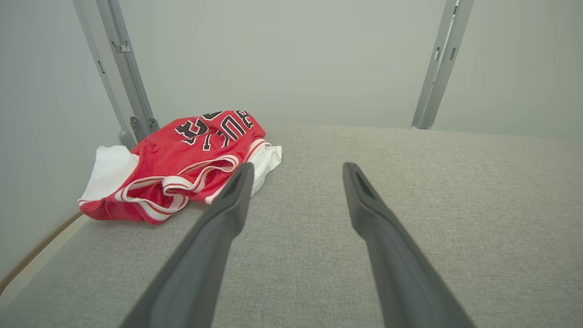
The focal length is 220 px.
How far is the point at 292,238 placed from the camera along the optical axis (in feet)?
0.763

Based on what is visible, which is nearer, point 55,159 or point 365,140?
point 365,140

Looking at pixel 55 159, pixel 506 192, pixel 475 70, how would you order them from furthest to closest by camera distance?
pixel 475 70 > pixel 55 159 > pixel 506 192

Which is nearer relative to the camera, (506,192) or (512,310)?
(512,310)

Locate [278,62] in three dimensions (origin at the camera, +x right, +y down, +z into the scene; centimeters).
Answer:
(-3.9, -30.5, 71.5)

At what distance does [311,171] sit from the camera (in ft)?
1.067

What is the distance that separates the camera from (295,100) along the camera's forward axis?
777 millimetres

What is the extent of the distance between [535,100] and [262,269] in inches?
40.28

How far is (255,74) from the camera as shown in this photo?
740mm

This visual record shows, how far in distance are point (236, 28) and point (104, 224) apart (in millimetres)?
632

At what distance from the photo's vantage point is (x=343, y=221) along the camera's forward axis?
249 millimetres

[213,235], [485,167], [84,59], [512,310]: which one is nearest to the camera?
[213,235]

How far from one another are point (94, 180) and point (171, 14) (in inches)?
24.41

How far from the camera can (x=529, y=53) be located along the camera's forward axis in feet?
2.078

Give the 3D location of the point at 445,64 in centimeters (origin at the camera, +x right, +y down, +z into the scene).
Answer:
(48.4, -28.9, 67.8)

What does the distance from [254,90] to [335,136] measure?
1.467 ft

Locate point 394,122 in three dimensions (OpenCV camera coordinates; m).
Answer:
(0.371, -0.122, 0.790)

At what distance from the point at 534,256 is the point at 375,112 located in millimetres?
627

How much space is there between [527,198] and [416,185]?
13.9 centimetres

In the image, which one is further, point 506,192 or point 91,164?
point 91,164

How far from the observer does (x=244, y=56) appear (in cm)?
71.3

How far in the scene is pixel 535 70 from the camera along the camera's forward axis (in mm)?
653

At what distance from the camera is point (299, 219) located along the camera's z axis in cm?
25.2
